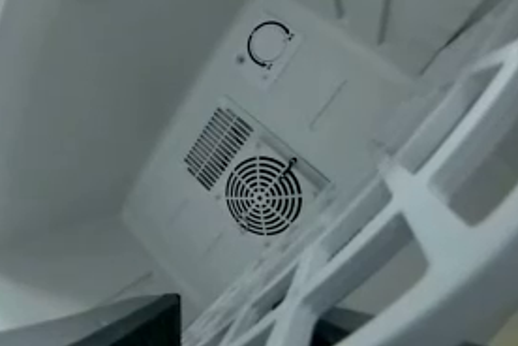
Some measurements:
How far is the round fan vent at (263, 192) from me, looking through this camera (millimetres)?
~271 millimetres.

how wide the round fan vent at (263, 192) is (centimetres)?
~7.8 centimetres.

